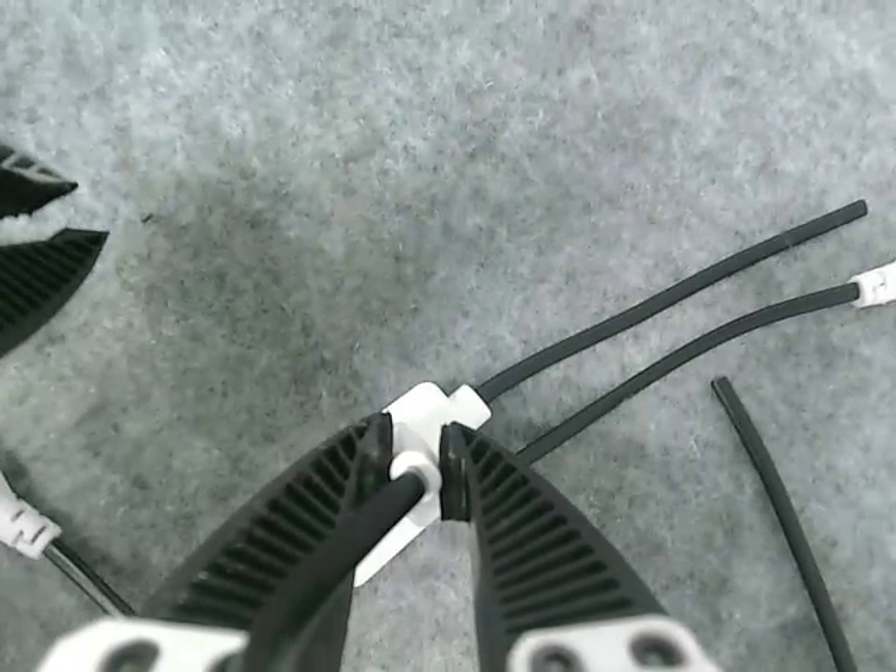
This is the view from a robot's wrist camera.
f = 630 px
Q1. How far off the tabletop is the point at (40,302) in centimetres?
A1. Its height is 5.3 centimeters.

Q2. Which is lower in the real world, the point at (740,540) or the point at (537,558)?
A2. It's the point at (740,540).

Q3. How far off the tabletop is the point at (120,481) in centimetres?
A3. Its height is 0.0 centimeters.

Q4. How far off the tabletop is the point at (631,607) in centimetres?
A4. Its height is 9.8 centimeters.

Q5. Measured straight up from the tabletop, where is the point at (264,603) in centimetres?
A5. Its height is 9.7 centimeters.

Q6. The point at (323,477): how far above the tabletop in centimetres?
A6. Its height is 7.2 centimeters.

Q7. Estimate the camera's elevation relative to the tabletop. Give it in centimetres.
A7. The camera is at 18.2 centimeters.

